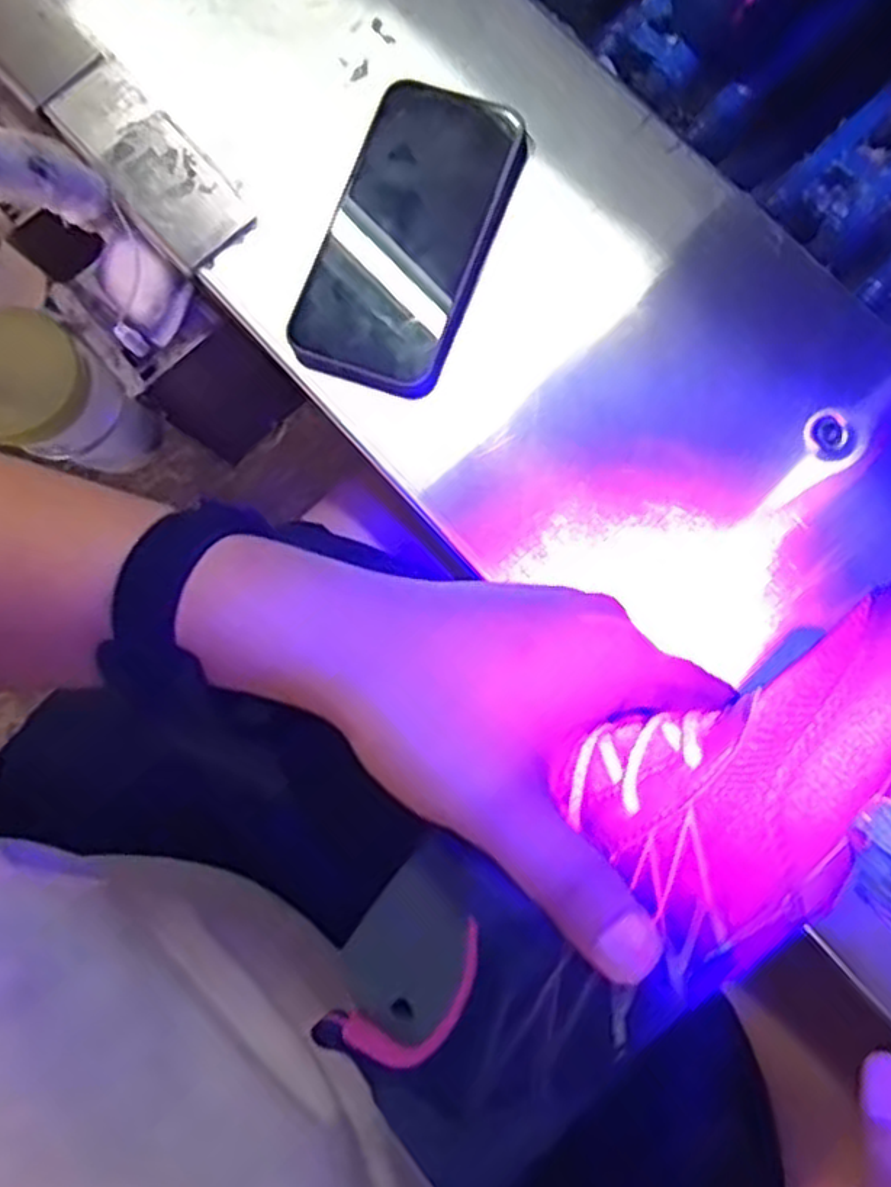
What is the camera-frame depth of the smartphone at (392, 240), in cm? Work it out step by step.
Opposite edges: (471, 95), (350, 383)
Real size parallel to the image plane ≈ 16.2 cm
Size in pixels = √((471 − 350)² + (383 − 95)²) = 312 px
Focal length ≈ 910 px
Depth = focal length × real size / size in pixels = 910 × 16.2 / 312 = 47.2 cm
